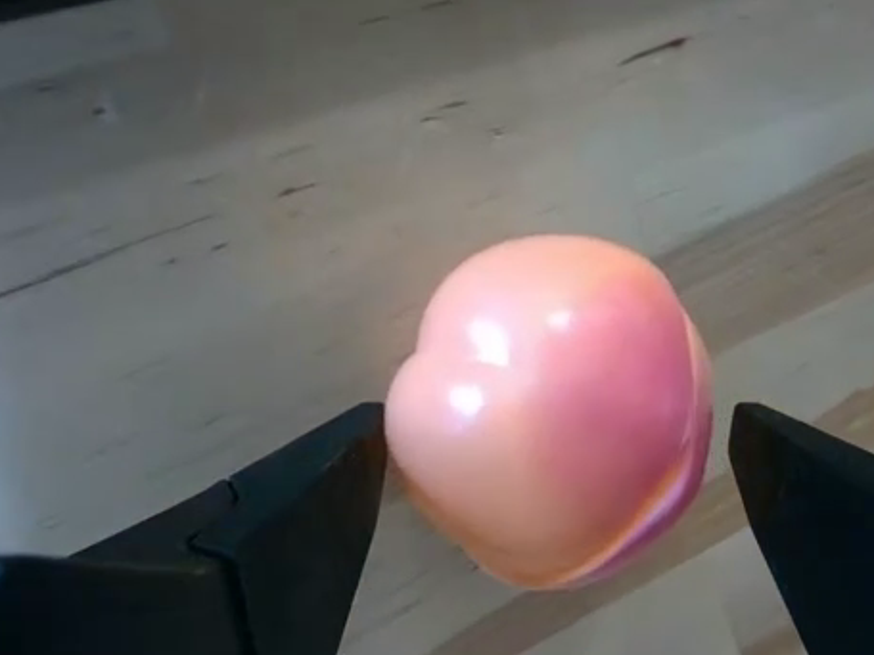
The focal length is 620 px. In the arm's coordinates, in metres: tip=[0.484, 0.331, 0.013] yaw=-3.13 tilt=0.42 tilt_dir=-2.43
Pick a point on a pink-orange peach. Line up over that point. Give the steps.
Pink-orange peach: at (547, 391)
Where the gripper would land: (574, 435)
Error right in the picture ≈ -0.011 m
Error up in the picture ≈ 0.011 m
Picture right, in the arm's axes = (cos(yaw), sin(yaw)) = (cos(-3.13), sin(-3.13)) = (-1.000, -0.012)
Picture up, in the arm's axes = (-sin(yaw), cos(yaw)) = (0.012, -1.000)
Move = error right · picture right + error up · picture up = -0.011 · (-1.000, -0.012) + 0.011 · (0.012, -1.000) = (0.011, -0.011) m
Target = tip + move = (0.484, 0.331) + (0.011, -0.011) = (0.495, 0.320) m
Distance to move = √(0.011² + (-0.011)²) = 0.016 m
Lined up already (within 0.02 m)? 0.016 < 0.02, so yes
